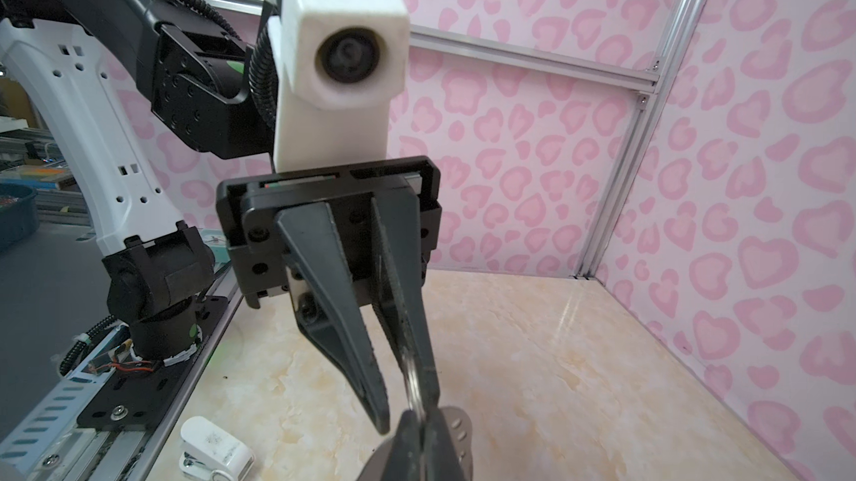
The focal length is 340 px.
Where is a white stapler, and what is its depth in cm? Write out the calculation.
Location: (218, 456)
Endpoints: (182, 438), (244, 478)
Span in pixels = √((244 - 182)² + (478 - 438)²) = 74 px
Actual span ≈ 6.2 cm
Distance = focal length × actual span / span in pixels = 340 × 6.2 / 74 = 28.5 cm
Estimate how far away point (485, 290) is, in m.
0.651
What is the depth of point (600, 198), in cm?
76.1
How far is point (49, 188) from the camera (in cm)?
70.5
